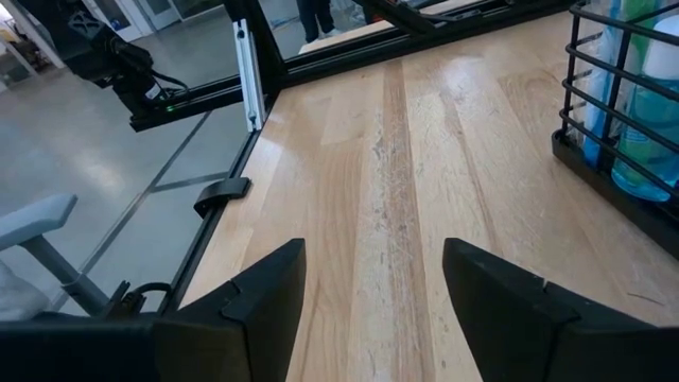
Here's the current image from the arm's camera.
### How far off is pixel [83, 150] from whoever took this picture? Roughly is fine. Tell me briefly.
Depth: 126 inches.

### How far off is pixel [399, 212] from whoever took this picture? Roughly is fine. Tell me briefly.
Depth: 10 inches.

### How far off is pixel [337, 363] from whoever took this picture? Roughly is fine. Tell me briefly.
Depth: 7 inches.

